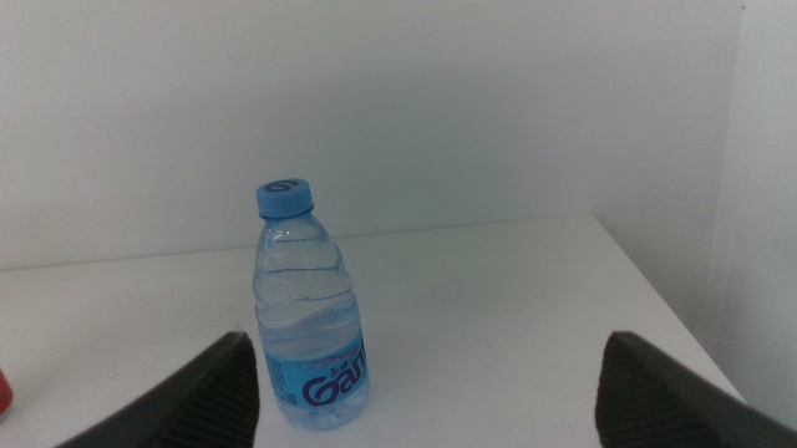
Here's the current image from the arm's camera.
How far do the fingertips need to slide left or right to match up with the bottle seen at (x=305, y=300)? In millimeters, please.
63 millimeters to the left
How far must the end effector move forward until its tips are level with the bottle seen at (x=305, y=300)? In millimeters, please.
approximately 205 millimeters
